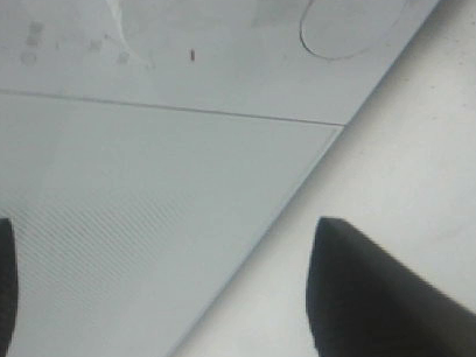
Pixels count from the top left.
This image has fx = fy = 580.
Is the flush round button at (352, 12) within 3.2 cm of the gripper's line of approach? no
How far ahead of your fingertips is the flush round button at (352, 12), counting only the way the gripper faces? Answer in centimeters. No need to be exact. 8 cm
